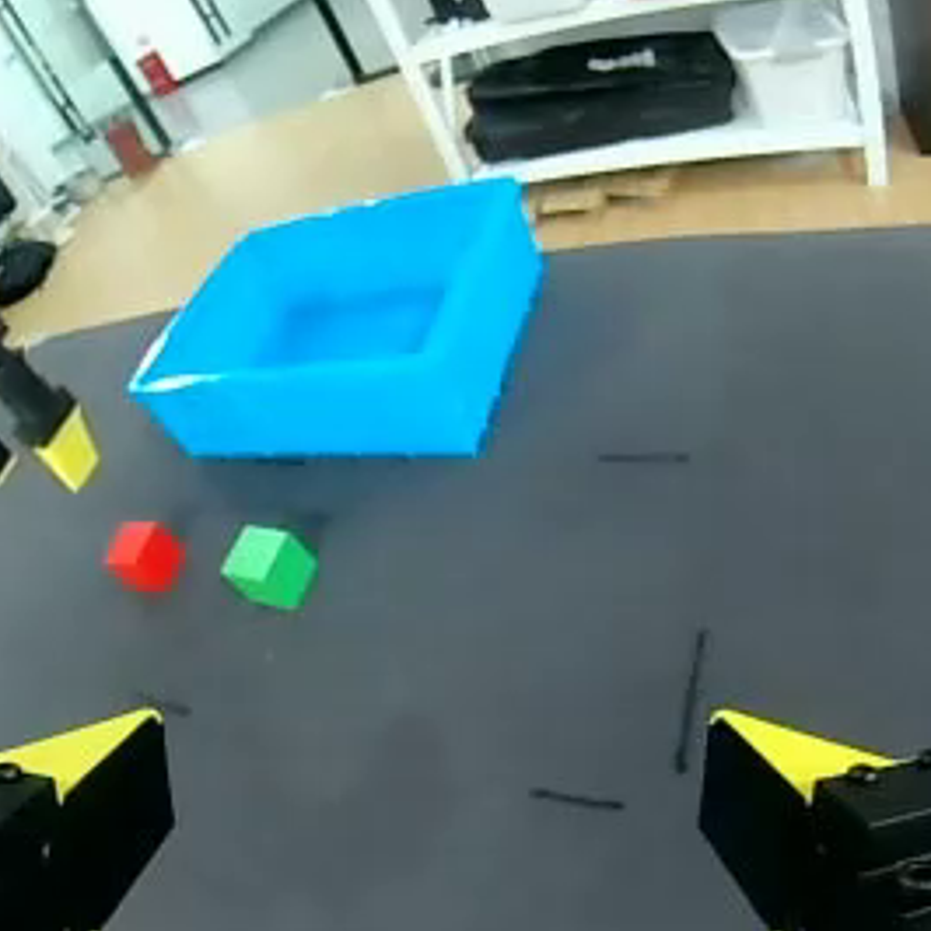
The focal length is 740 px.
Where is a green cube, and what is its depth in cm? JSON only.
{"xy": [271, 565], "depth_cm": 35.5}
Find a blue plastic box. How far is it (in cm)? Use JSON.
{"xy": [355, 327], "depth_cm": 51.5}
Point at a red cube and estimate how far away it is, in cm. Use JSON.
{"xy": [145, 554], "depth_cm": 40.4}
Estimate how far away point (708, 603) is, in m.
0.287
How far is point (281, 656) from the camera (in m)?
0.353
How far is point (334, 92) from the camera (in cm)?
352.6
